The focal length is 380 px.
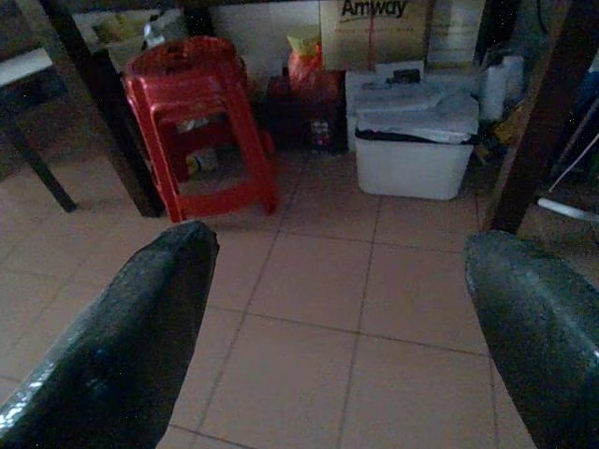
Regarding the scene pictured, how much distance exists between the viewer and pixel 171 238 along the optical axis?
0.263ft

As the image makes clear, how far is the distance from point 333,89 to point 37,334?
3.559 feet

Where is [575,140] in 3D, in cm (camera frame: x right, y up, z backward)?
(69.4, 20.2, -96.2)

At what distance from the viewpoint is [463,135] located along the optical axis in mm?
922

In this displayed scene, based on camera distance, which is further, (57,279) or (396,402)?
(57,279)

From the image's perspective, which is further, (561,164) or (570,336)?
(561,164)

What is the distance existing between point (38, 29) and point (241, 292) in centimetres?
72.7

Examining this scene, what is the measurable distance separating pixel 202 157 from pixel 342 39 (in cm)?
59.6

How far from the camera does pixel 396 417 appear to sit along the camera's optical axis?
723 millimetres

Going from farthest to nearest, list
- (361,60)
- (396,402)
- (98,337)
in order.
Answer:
1. (361,60)
2. (396,402)
3. (98,337)

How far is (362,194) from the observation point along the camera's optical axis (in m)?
1.15

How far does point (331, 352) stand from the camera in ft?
2.72

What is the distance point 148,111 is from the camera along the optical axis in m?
0.89

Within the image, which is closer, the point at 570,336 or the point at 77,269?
the point at 570,336

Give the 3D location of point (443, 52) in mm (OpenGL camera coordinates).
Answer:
(401, 475, -1072)

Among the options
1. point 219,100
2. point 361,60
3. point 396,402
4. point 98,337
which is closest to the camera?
point 98,337

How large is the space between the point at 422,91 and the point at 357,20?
26.1 cm

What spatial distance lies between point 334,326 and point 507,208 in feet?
1.52

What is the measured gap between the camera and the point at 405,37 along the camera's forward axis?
103.8cm

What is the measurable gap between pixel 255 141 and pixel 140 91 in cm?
29.5

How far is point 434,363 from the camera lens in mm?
784

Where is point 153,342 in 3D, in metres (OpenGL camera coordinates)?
(-0.025, -0.021, -0.065)

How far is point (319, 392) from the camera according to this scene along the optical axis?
30.42 inches
